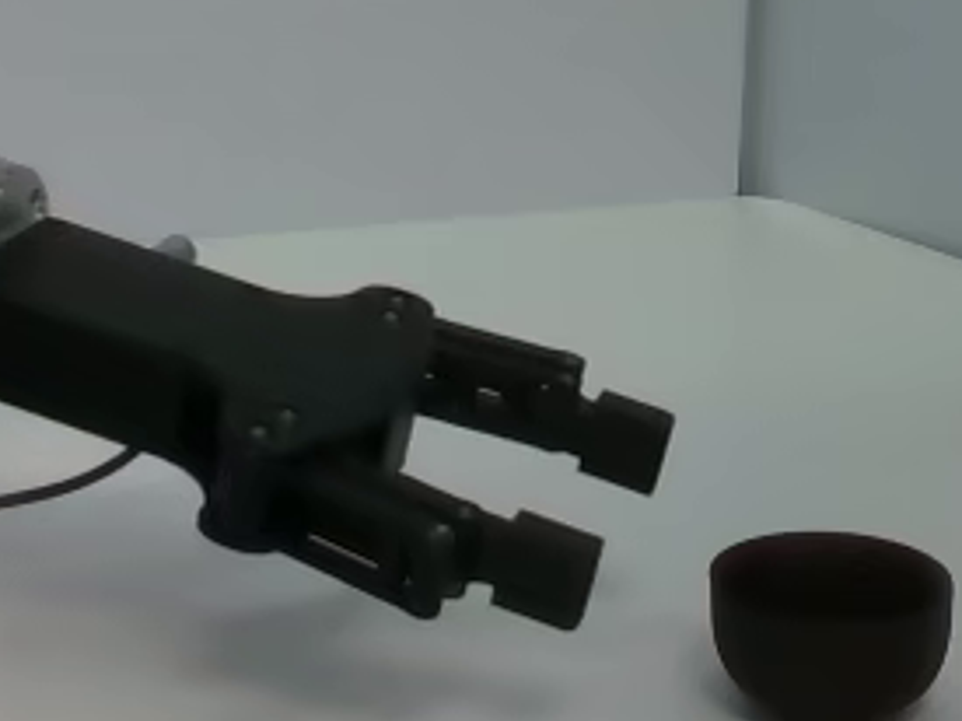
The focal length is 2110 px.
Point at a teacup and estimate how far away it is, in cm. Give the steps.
Position in the image: (830, 624)
Edge pixels: (715, 635), (949, 635)
Size in pixels = 949 - 715 = 234 px
Real size ≈ 4.7 cm
Depth = focal length · real size / size in pixels = 2110 · 4.7 / 234 = 42.4 cm
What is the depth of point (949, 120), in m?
0.88
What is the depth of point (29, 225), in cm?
44.1
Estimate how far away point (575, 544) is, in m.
0.41
